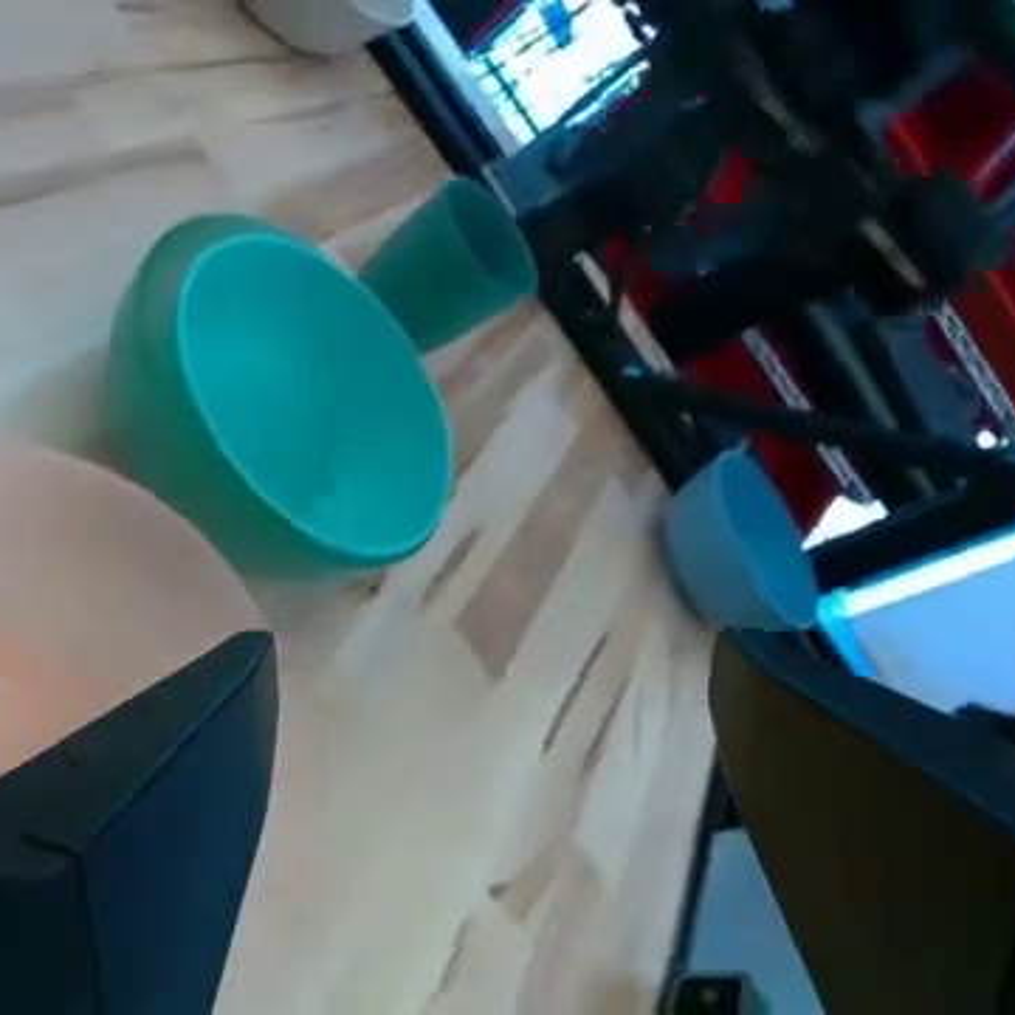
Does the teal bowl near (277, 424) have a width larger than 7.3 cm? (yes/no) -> Yes
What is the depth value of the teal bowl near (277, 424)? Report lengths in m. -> 0.444
